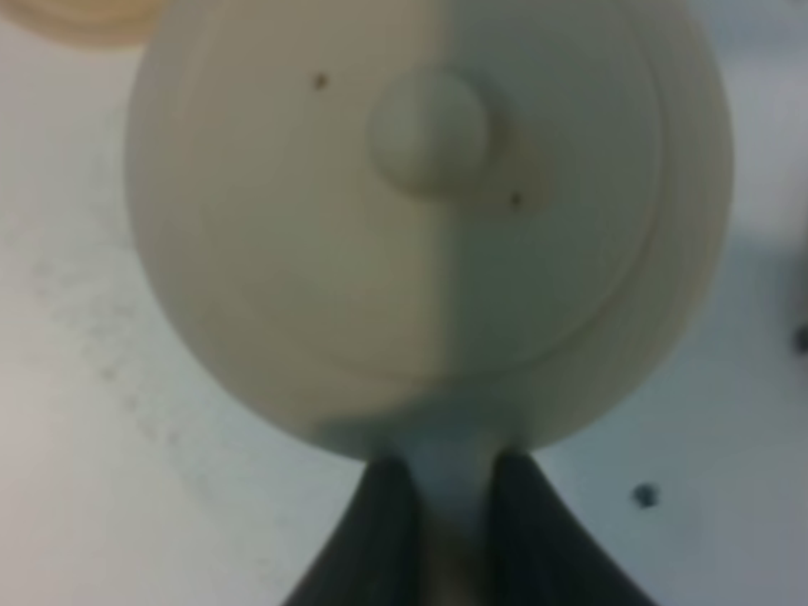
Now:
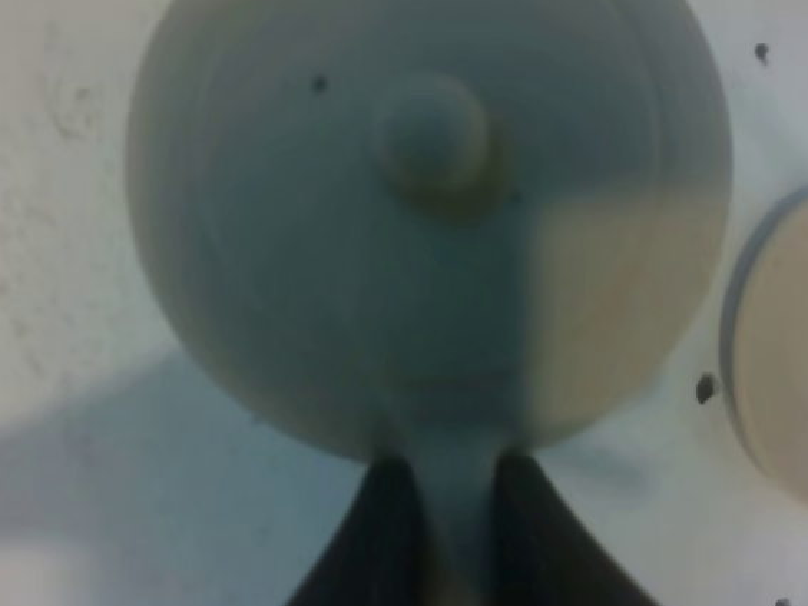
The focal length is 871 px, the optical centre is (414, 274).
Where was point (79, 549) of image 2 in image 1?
[203, 567]
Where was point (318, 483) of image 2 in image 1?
hidden
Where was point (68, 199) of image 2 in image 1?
[135, 295]
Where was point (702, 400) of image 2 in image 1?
[804, 349]
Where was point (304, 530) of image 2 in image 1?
hidden
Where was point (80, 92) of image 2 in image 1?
[126, 207]
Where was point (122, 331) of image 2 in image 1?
[199, 390]
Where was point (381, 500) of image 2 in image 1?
on the gripper
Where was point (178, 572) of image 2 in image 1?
[287, 577]
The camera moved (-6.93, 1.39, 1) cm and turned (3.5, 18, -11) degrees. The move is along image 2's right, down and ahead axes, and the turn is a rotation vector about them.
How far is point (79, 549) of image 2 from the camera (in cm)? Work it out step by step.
In image 1: (203, 567)
Lens distortion: small
Without the rotation = (203, 567) rotated by (-3.5, -18, 11) degrees = (-202, 595)
Disparity in x = -202 - 79 = -281 px
Pixels from centre = -202 - 414 = -616 px
Depth = (focal length × move right - pixels from centre × move ahead) / disparity = (871 × (-6.93) - (-616) × 1) / (-281) = (-6036.03 - (-616)) / (-281) = -5420.03 / (-281) = 19.3 cm
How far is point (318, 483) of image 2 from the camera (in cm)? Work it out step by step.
In image 1: hidden, so can't triangulate
Estimated depth ≈ 21.8 cm
